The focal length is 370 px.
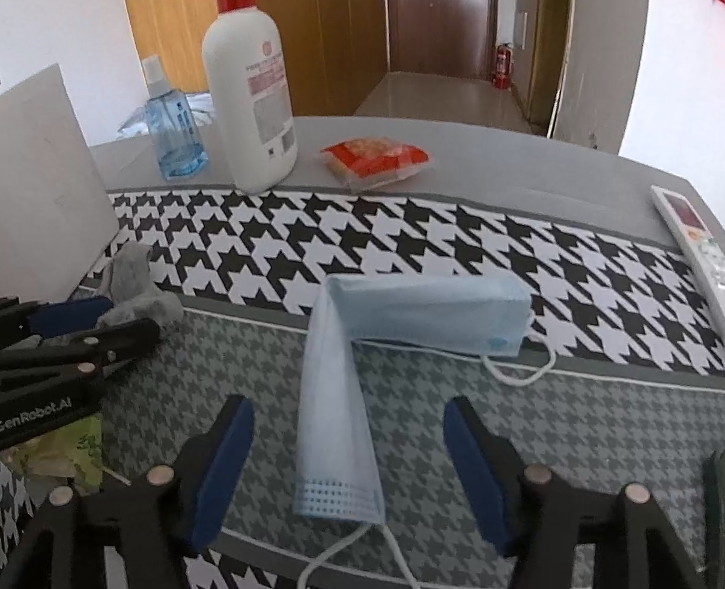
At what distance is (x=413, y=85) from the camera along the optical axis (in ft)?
9.303

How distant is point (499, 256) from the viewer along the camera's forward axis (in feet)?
0.713

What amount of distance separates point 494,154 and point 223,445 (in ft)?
1.070

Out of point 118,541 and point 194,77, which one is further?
point 194,77

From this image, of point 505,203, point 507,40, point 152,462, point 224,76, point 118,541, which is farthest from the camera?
point 507,40

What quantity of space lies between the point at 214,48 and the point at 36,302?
197mm

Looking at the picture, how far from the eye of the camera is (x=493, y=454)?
0.264 ft

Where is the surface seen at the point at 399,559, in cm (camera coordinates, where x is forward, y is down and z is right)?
(10.9, 9.6, 1.4)

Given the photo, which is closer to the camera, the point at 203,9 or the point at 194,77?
the point at 203,9

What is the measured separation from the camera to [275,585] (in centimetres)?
10.3

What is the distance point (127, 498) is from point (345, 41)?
96.35 inches

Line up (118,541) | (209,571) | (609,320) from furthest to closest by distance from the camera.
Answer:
(609,320), (209,571), (118,541)

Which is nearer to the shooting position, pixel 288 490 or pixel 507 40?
pixel 288 490

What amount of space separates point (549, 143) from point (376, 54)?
9.792 feet

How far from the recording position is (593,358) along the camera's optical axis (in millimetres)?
164

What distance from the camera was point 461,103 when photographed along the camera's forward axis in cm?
251.8

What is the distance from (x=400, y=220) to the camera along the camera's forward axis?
0.244m

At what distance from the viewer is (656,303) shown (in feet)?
0.609

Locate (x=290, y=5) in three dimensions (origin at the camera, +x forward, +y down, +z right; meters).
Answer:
(1.183, -1.231, -0.288)

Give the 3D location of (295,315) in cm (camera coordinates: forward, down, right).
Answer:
(19.3, 1.1, -3.5)

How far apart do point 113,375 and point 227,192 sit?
0.180 meters

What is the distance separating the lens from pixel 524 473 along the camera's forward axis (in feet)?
0.234

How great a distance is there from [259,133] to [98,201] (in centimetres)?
14.2
